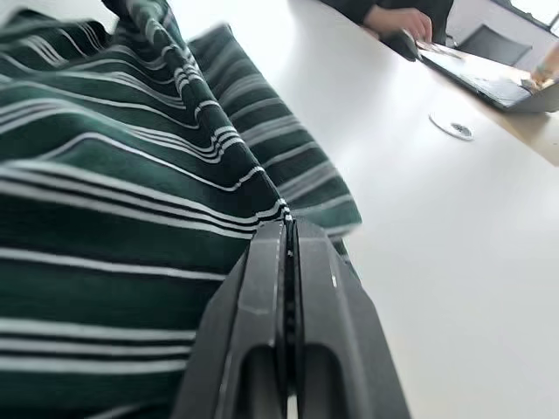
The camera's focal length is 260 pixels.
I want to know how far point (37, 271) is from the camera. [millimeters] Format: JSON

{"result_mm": 69}

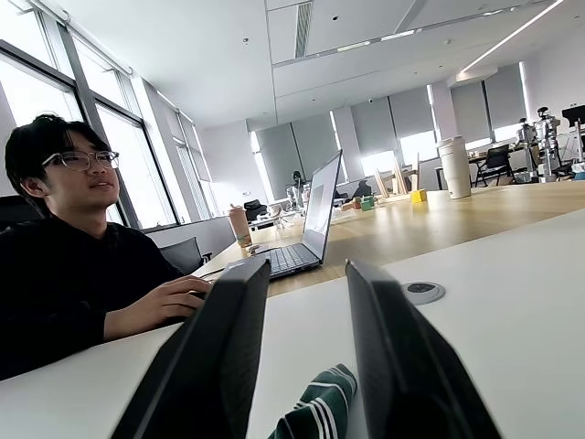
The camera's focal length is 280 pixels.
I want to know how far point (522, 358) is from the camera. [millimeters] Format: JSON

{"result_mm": 172}

